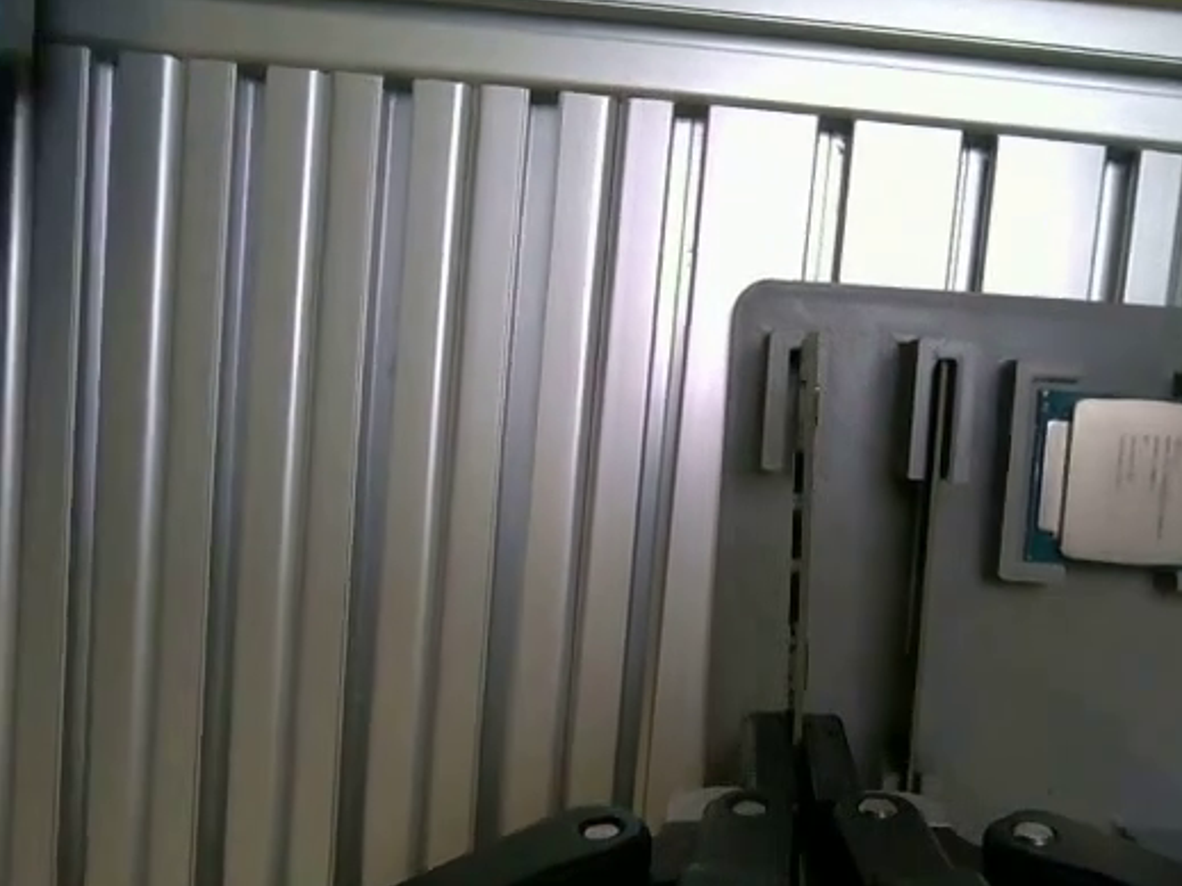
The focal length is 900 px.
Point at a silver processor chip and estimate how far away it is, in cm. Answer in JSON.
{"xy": [1142, 454], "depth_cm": 22.8}
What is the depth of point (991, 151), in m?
0.25
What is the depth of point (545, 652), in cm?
25.2
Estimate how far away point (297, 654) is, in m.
0.25
